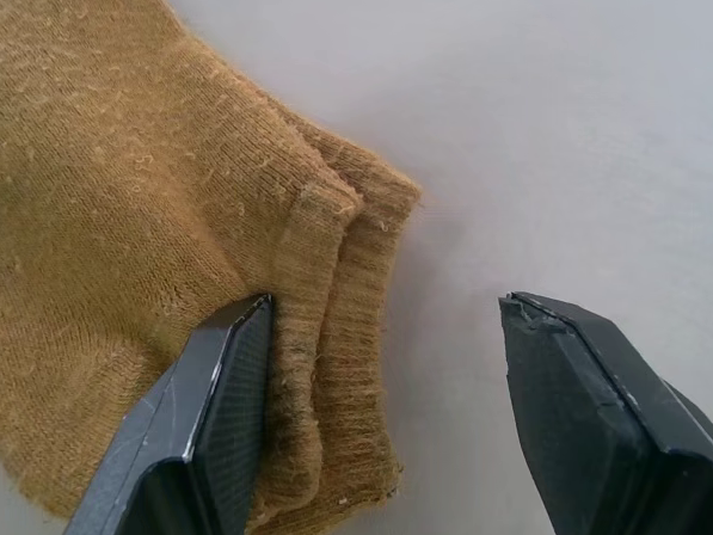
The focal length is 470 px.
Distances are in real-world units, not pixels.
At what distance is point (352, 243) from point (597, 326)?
0.158 feet

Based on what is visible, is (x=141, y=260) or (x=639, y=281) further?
(x=639, y=281)

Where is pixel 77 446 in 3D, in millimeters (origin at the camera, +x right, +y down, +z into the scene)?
(-53, 34, 87)

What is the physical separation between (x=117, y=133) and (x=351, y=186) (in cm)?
5.4

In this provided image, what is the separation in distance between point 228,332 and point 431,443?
0.162ft

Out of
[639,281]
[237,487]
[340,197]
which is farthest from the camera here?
[639,281]

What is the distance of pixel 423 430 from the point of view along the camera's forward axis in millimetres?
99

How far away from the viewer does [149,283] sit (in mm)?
96

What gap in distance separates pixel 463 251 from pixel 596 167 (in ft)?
0.164

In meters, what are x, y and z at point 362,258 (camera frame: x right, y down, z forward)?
(0.001, -0.002, 0.100)

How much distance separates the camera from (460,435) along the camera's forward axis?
100 mm

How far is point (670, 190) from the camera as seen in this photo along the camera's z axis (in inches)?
5.28

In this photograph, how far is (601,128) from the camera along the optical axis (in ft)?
0.453

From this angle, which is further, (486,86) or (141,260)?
(486,86)

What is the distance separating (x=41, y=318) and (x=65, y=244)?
1.6 centimetres

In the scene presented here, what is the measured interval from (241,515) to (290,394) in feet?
0.075

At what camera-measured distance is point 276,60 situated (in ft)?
0.421

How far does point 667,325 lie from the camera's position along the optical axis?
0.119 metres

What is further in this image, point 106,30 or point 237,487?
point 106,30

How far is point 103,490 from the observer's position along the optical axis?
5.6cm

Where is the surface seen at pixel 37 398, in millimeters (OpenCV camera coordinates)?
(-63, 26, 91)

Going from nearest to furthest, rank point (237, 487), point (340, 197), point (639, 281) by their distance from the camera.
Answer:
point (237, 487)
point (340, 197)
point (639, 281)

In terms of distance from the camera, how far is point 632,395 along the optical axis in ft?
0.212
